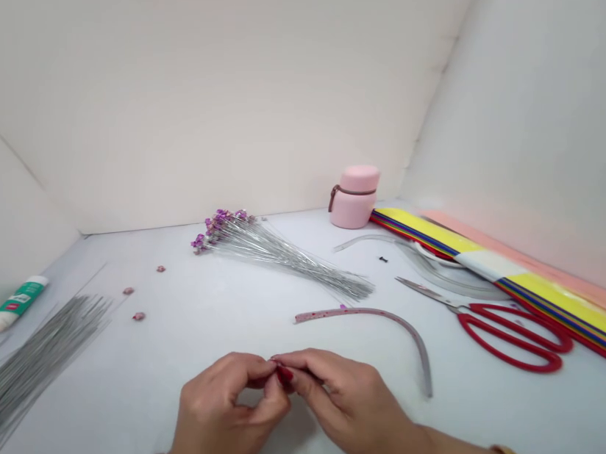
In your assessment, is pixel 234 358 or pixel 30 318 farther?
pixel 30 318

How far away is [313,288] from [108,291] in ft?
1.079

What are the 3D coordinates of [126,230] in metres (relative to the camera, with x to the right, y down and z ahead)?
(-0.425, 0.013, 0.470)

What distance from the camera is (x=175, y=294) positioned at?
319mm

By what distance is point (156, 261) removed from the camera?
38.8cm

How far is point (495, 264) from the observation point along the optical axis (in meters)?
0.425

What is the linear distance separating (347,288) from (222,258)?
219mm

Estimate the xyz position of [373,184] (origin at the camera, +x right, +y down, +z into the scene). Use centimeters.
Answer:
(12.7, -10.8, 48.6)

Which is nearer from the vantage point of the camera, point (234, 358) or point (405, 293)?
point (234, 358)

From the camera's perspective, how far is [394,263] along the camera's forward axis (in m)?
0.439

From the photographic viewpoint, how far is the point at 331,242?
1.579 feet

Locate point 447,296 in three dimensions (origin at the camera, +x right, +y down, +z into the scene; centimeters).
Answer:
(19.2, 12.9, 38.1)

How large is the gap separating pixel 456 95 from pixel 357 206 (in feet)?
1.085

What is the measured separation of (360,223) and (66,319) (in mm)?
570

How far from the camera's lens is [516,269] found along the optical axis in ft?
1.377

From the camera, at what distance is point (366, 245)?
0.481 m

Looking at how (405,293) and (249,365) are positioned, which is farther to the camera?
(405,293)

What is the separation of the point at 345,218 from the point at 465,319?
0.913 feet

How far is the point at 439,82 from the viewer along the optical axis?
531 mm

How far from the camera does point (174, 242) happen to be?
44.4 centimetres

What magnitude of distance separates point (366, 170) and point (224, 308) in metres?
0.401
